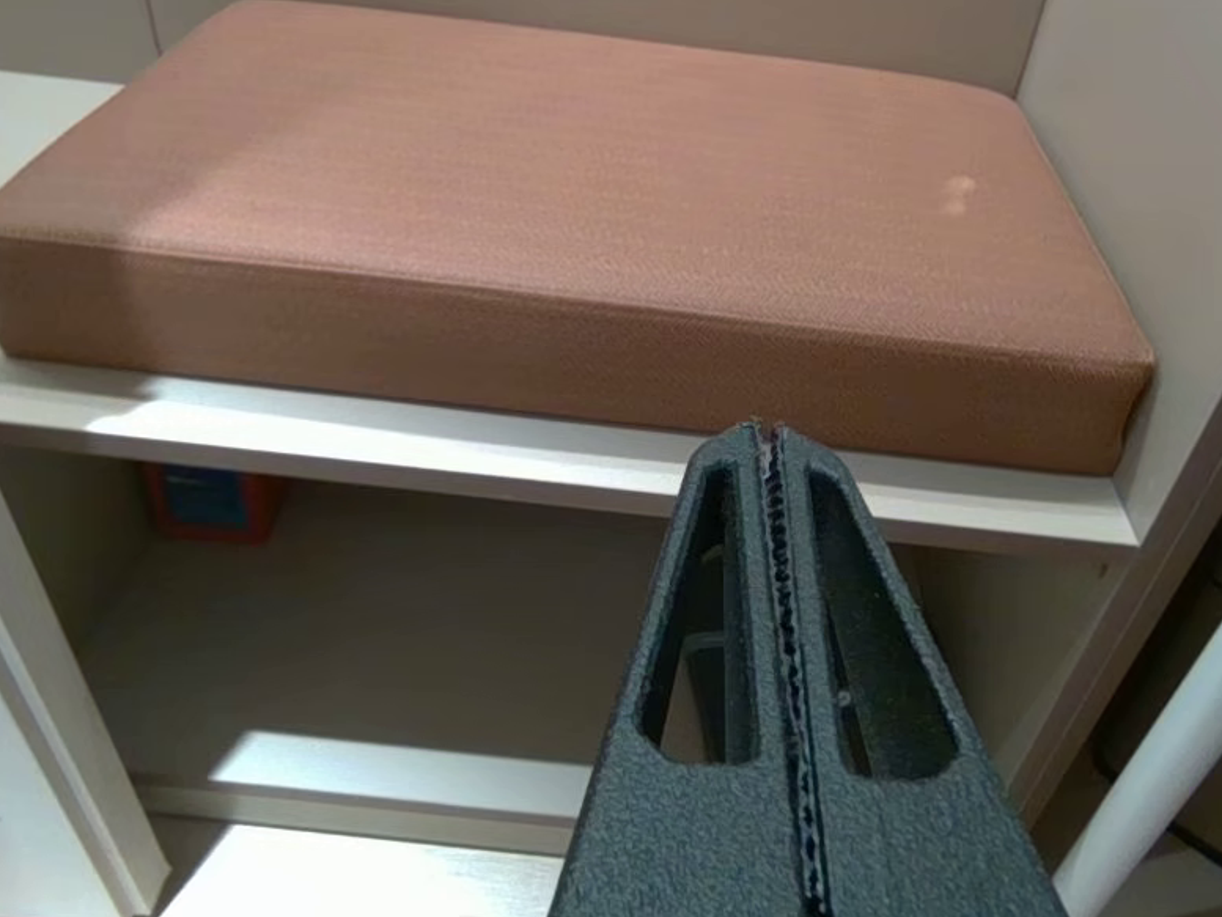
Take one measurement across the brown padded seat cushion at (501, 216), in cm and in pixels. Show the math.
Real size ≈ 65.9 cm
Edges: (27, 165), (1114, 284)
Size in the image = √((1114 - 27)² + (284 - 165)²) = 1093 px
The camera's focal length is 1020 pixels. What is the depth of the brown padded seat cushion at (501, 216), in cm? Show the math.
Depth = focal length · real size / size in the image = 1020 · 65.9 / 1093 = 61.5 cm
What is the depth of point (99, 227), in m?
0.559
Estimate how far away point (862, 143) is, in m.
0.739
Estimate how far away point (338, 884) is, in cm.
82.1
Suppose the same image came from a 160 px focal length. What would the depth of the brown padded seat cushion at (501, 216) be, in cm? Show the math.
Depth = focal length · real size / size in the image = 160 · 65.9 / 1093 = 9.6 cm
